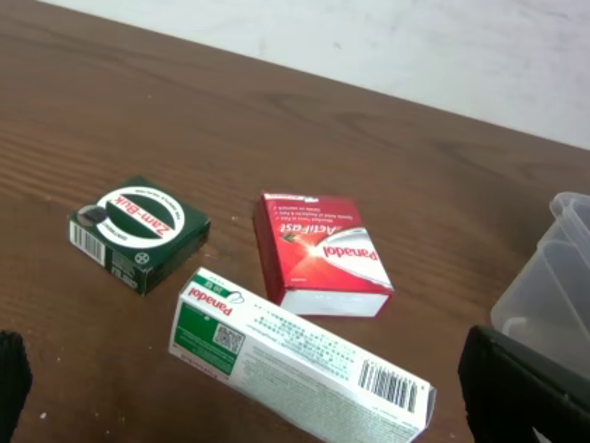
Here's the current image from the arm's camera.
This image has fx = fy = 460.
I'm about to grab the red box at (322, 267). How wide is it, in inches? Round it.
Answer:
Around 3 in.
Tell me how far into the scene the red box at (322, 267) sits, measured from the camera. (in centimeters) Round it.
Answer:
Around 28 cm.
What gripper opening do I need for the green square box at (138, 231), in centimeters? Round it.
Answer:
Around 7 cm.
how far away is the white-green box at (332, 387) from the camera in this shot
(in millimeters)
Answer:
Around 200 mm.
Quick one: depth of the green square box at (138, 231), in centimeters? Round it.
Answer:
Around 28 cm.
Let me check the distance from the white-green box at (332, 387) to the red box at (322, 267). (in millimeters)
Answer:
Around 90 mm.
